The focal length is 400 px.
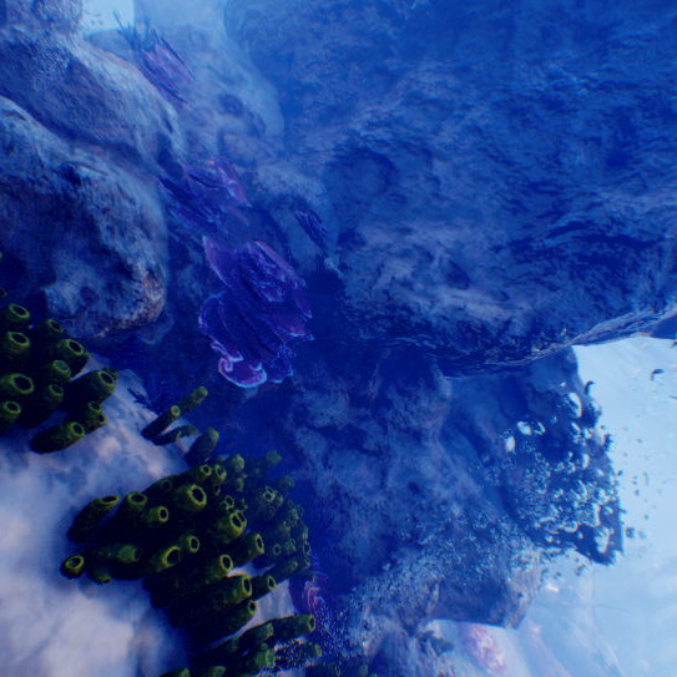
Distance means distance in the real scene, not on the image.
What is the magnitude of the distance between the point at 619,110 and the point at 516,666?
14.6 m

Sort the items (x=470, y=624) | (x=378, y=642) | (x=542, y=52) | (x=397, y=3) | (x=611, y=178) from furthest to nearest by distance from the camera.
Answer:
(x=470, y=624)
(x=397, y=3)
(x=542, y=52)
(x=611, y=178)
(x=378, y=642)

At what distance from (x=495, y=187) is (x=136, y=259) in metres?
5.50

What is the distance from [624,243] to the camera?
539 centimetres

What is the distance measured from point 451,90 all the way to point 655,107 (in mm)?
2918

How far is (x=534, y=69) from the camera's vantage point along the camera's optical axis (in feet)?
21.4

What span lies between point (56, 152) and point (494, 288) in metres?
5.49

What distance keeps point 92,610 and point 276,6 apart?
10.8 metres

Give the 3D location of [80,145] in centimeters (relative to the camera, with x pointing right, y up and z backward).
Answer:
(-343, 255, -534)

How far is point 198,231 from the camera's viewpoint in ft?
20.7

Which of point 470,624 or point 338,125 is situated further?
point 470,624

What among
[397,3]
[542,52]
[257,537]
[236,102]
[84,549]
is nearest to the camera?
[84,549]

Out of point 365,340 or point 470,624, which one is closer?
point 365,340

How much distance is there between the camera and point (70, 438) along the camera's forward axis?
269 centimetres

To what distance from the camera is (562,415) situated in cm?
640

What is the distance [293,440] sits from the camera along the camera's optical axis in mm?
6092

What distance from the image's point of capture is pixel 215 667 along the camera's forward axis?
8.46 ft

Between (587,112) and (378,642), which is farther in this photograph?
(587,112)

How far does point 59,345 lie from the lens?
9.68 feet

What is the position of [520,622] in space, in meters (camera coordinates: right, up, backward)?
(6.48, -10.17, -13.91)

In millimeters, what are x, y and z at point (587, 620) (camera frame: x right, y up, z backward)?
(11010, -12490, -17342)

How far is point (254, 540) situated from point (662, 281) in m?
5.96

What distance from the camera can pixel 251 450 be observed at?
20.2 ft
